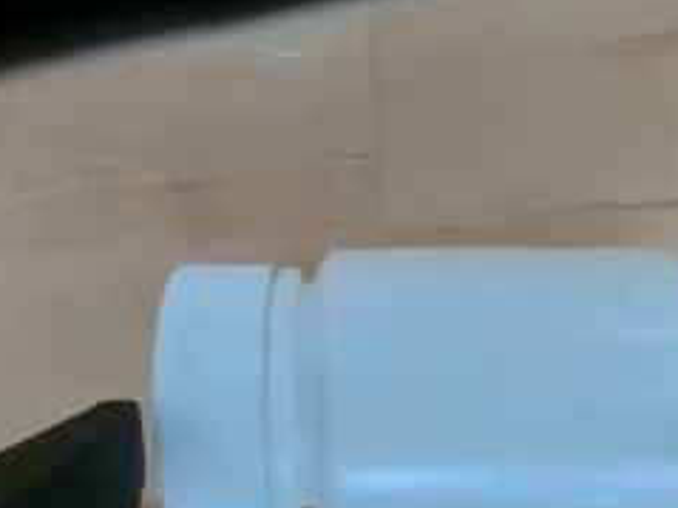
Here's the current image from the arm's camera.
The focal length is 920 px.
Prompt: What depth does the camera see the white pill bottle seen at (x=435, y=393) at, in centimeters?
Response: 11.2 cm

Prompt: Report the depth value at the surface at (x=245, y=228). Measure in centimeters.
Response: 14.8 cm

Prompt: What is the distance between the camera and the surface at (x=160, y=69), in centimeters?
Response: 14.4 cm

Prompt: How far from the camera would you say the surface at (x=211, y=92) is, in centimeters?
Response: 14.5 cm

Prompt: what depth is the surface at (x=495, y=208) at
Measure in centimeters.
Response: 14.6 cm

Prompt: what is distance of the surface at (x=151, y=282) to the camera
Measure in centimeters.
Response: 15.0 cm

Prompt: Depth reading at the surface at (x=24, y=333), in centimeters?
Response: 15.3 cm

